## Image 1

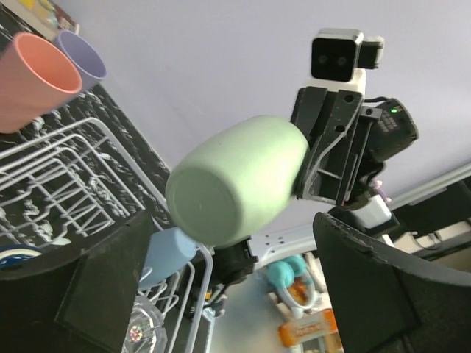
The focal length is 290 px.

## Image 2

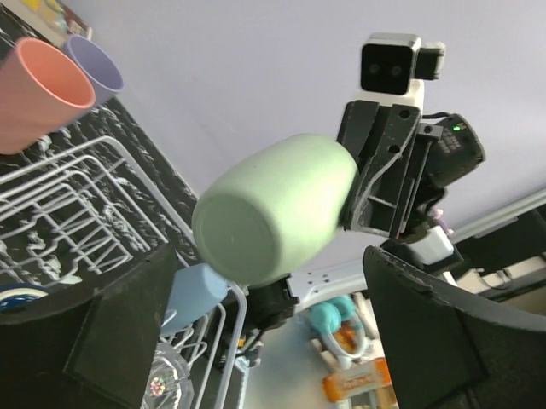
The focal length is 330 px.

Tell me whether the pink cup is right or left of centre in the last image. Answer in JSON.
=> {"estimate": "left"}
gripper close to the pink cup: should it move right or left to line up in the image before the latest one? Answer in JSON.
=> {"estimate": "left"}
